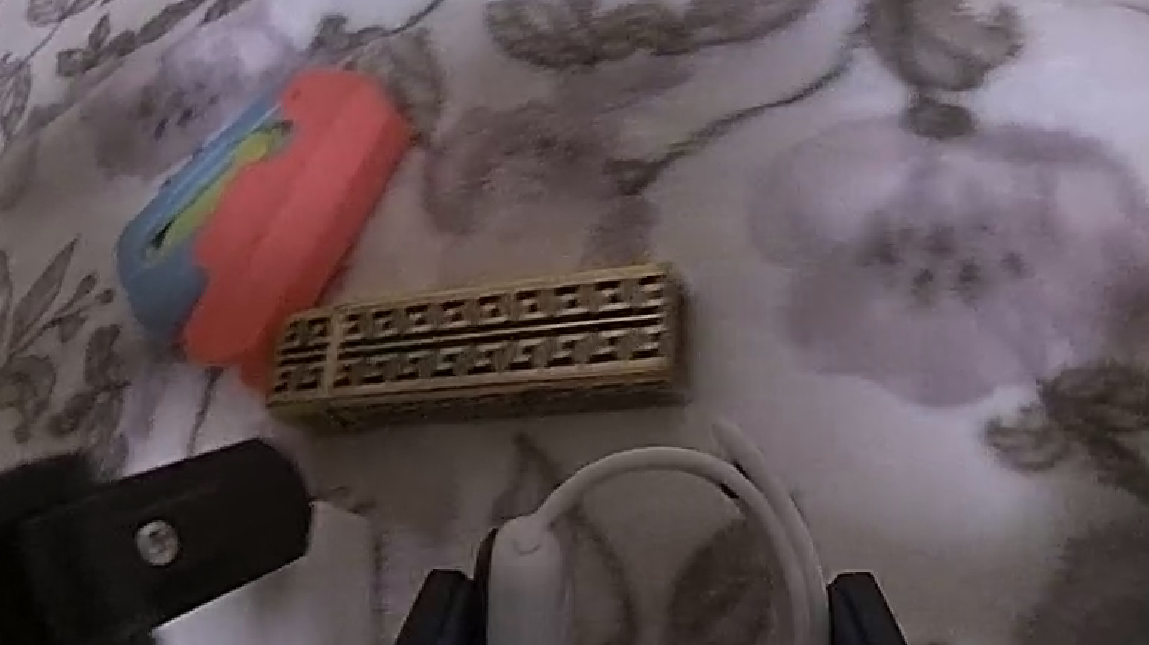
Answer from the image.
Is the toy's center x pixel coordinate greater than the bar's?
No.
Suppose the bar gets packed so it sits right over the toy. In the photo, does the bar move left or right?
Left.
